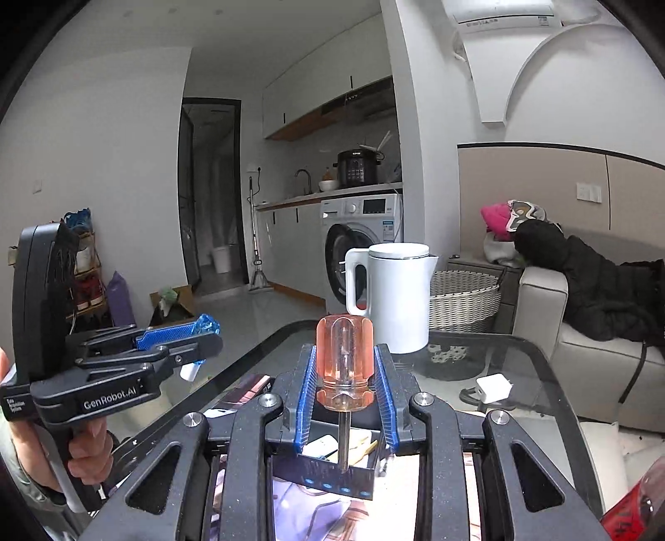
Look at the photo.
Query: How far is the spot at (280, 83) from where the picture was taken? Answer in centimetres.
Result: 197 centimetres.
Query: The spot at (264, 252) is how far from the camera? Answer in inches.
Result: I'd estimate 101 inches.
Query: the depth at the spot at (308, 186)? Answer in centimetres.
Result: Roughly 256 centimetres from the viewpoint.
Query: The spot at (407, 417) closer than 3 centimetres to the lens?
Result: no
